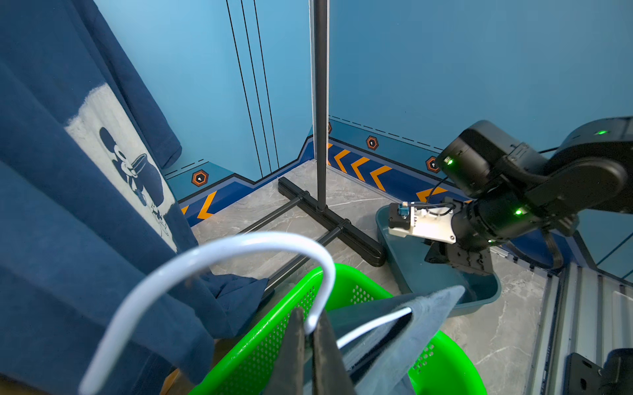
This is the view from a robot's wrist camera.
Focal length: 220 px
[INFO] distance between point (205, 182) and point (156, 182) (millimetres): 274
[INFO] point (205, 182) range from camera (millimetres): 624
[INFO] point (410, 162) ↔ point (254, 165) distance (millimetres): 485
